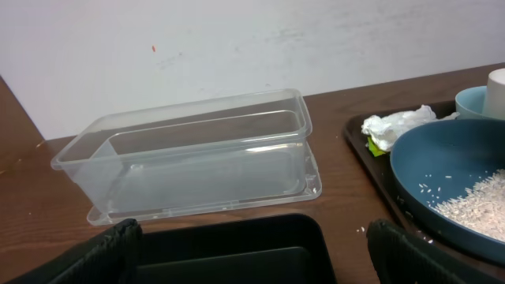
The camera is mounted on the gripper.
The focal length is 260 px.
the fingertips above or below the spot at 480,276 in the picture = above
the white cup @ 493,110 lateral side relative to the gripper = right
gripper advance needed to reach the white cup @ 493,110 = 250 mm
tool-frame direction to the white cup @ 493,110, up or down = down
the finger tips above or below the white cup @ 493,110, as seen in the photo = below
